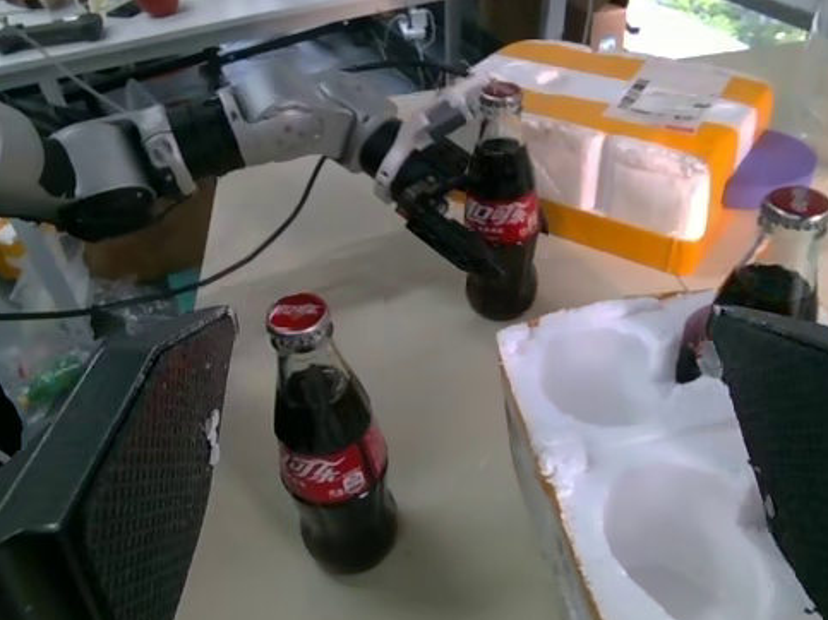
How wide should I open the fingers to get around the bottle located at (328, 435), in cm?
It's about 4.5 centimeters across.
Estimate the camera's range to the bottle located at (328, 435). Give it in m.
The bottle located at (328, 435) sits about 0.310 meters away.
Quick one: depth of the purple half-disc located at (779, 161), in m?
That's 0.532 meters.
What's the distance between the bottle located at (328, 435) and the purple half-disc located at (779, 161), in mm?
They're about 439 millimeters apart.
